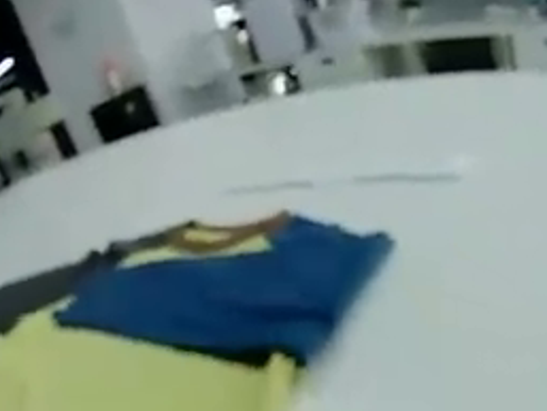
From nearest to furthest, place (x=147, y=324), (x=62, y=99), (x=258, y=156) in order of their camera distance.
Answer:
1. (x=147, y=324)
2. (x=258, y=156)
3. (x=62, y=99)

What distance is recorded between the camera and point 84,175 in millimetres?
1136

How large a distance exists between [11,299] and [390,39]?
2.38m

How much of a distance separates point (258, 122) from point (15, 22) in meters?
3.12

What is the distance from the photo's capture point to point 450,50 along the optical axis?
2.99 m

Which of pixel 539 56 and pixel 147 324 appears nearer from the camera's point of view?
pixel 147 324

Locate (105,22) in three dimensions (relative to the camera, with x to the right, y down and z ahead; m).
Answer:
(-1.090, -1.308, 2.720)

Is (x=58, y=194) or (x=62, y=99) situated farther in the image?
(x=62, y=99)

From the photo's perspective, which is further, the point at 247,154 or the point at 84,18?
the point at 84,18

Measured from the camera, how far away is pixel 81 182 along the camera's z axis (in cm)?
106.0

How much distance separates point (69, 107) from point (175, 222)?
310.4 cm

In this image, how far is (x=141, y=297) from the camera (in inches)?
14.87

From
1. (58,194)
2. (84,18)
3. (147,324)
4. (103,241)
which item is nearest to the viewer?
(147,324)

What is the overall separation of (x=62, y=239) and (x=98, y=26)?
2606mm

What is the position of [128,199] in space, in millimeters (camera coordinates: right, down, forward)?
(-244, -18, 736)

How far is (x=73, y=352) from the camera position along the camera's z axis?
1.106 feet

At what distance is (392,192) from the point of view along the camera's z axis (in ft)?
1.45

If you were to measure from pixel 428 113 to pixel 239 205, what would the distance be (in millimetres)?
361

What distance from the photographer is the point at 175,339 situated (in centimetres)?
30.3

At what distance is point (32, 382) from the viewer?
12.39 inches

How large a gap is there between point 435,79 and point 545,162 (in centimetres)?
57.8

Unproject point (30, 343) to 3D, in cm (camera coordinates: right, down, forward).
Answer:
(-23.7, 12.3, 37.4)

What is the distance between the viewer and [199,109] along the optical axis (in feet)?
10.11
